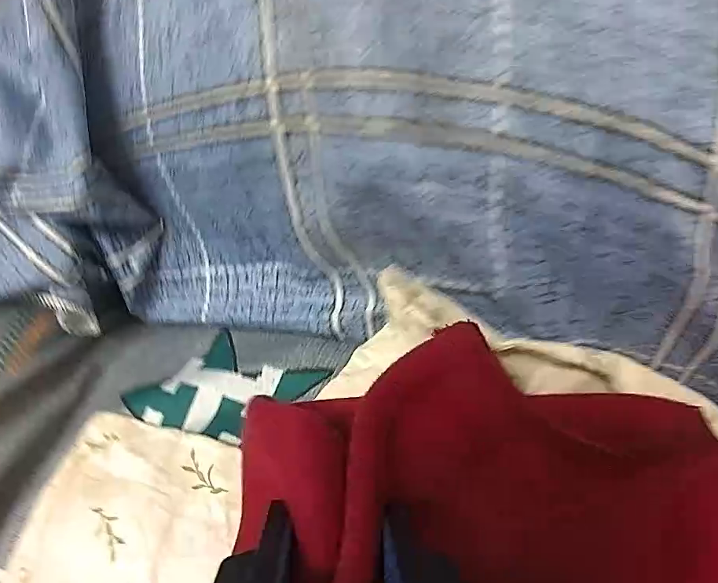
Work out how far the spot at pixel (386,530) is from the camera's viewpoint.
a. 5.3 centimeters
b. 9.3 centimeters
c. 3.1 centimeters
b.
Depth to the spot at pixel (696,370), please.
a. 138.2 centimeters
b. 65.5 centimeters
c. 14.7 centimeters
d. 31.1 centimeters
c.
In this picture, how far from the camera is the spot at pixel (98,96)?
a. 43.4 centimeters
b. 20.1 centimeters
b.
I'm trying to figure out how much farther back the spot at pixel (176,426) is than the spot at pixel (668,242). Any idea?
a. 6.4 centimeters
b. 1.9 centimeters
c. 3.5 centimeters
a.
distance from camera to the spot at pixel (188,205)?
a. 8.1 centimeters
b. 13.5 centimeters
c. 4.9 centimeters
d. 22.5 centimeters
d.
